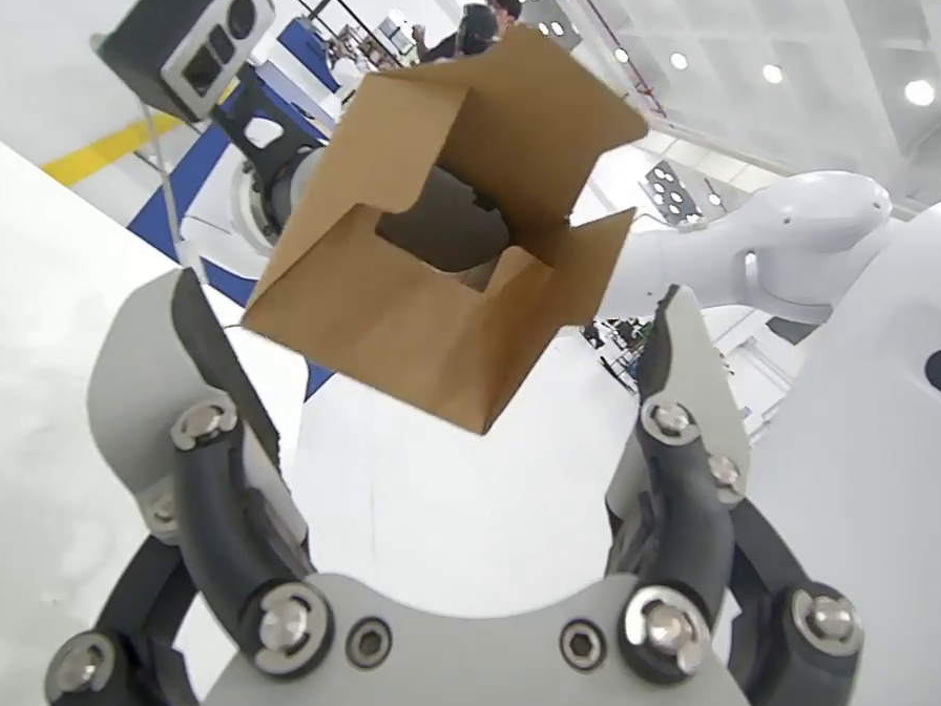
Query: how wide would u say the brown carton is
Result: approximately 8.3 centimeters
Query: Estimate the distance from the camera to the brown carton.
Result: approximately 12.8 centimeters
